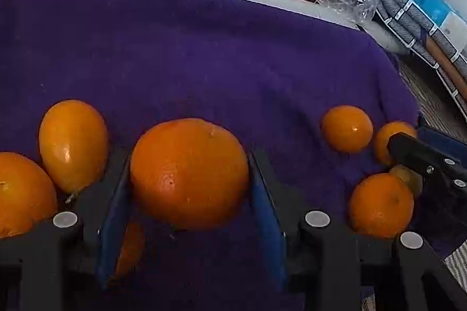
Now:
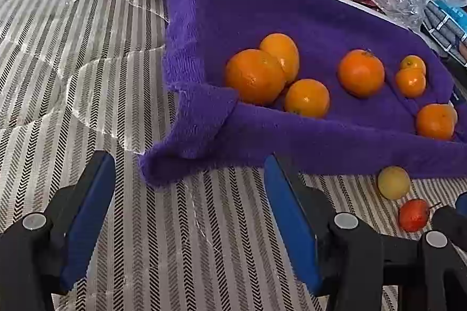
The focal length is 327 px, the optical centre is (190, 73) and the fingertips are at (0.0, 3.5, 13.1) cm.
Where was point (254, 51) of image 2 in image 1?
out of view
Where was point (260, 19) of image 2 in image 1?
[93, 50]
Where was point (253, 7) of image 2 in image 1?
[83, 32]
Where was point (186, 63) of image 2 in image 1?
out of view
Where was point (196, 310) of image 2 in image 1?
out of view
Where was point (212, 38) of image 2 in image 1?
out of view
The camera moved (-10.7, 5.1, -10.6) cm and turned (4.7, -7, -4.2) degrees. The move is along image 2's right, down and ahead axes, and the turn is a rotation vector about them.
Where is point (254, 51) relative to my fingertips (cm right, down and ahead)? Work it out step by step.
Match in image 1: out of view, so can't triangulate
Estimated depth ≈ 21.5 cm
Right of the camera = (x - centre x) * depth / focal length = (254 - 190) * 21.5 / 327 = 4.2 cm
Down from the camera = (y - centre y) * depth / focal length = (51 - 73) * 21.5 / 327 = -1.4 cm
Offset = (right, down, depth) - fingertips = (4.2, -1.4, 21.5) - (0.0, 3.5, 13.1) = (4.2, -4.9, 8.4) cm
Would the fingertips close on that exact spot? no
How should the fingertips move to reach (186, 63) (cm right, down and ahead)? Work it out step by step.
Match in image 1: out of view, so can't triangulate
Estimated depth ≈ 18.0 cm
Right of the camera = (x - centre x) * depth / focal length = (186 - 190) * 18.0 / 327 = -0.2 cm
Down from the camera = (y - centre y) * depth / focal length = (63 - 73) * 18.0 / 327 = -0.6 cm
Offset = (right, down, depth) - fingertips = (-0.2, -0.6, 18.0) - (0.0, 3.5, 13.1) = (-0.2, -4.1, 4.9) cm
Would the fingertips close on that exact spot? no
